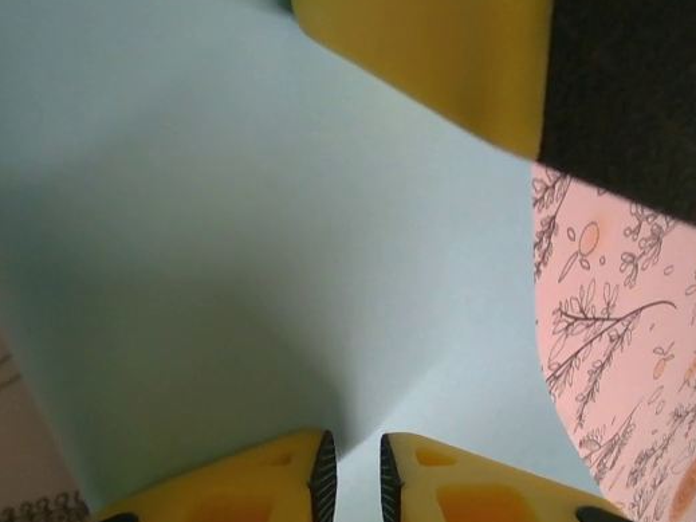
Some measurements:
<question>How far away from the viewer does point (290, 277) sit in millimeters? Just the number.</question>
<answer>80</answer>
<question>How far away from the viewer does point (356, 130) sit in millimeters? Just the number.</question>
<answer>80</answer>
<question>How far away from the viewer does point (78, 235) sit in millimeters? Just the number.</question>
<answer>60</answer>
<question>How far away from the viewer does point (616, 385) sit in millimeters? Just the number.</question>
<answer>170</answer>
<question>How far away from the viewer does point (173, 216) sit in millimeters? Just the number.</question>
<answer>67</answer>
